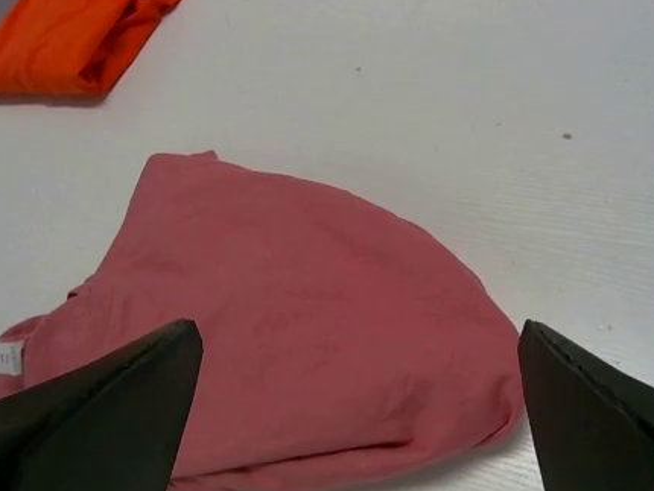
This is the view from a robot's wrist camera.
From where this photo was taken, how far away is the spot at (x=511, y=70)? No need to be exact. Depth: 19 inches.
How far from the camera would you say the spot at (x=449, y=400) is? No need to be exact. About 13 inches.
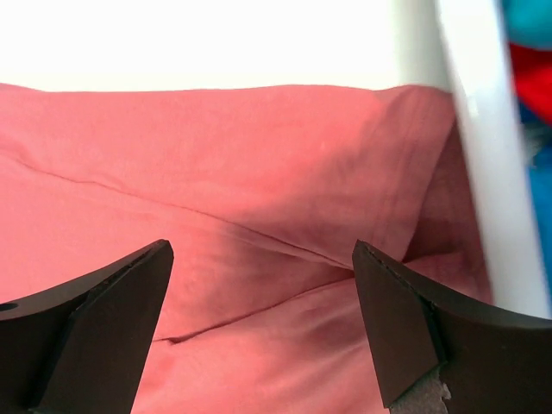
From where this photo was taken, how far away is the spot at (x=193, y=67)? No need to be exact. Depth: 8 inches.
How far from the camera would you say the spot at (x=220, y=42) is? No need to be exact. About 8 inches.
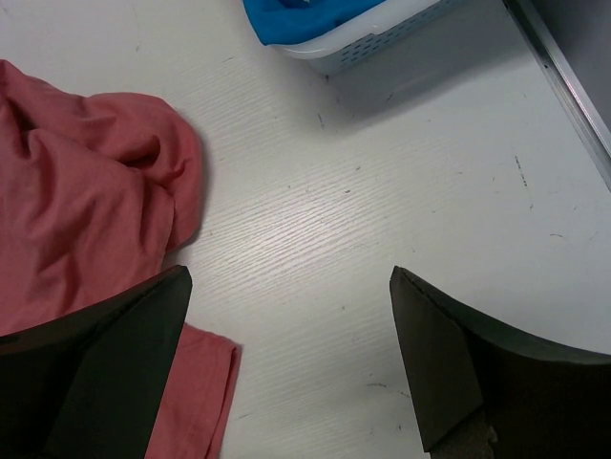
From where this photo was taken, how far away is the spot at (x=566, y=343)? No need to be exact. Depth: 11 inches.
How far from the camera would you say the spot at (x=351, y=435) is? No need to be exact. About 12 inches.
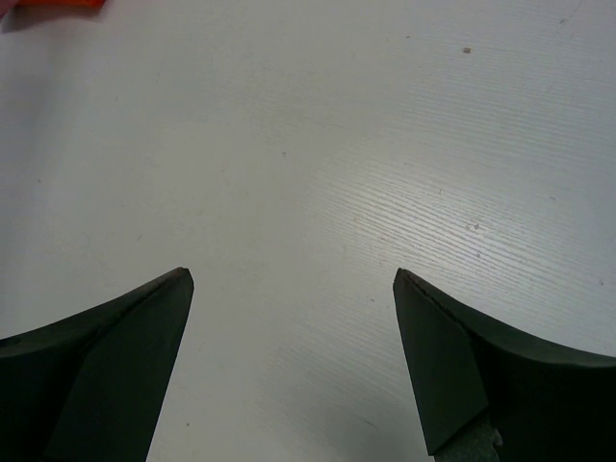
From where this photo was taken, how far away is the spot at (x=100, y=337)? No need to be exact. Depth: 3 inches.
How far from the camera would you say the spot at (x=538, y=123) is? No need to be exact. About 12 inches.
